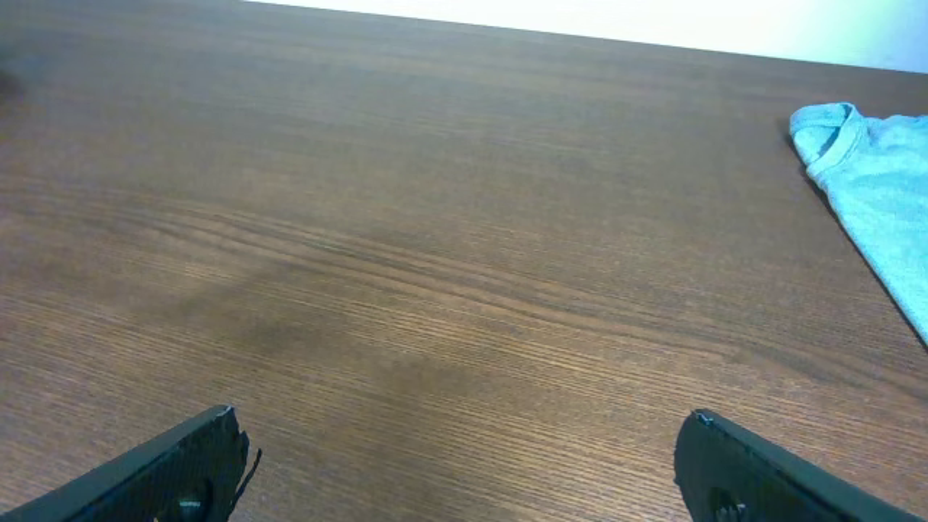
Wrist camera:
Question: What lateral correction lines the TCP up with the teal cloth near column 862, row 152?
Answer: Right: 319 mm.

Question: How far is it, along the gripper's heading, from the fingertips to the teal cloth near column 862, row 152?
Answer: 305 mm.

